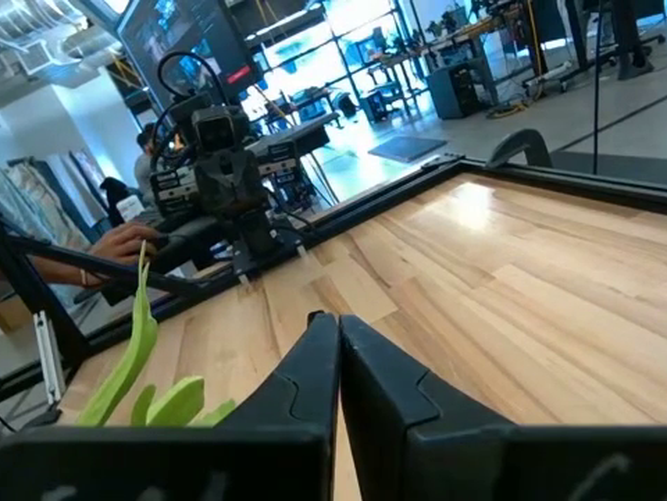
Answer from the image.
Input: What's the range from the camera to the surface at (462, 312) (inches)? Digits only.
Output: 17.1
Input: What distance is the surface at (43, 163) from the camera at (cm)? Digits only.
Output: 511.0
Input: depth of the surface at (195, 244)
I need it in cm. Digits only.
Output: 99.4
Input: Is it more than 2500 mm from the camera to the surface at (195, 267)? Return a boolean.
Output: false
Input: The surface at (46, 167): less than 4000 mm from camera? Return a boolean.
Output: false
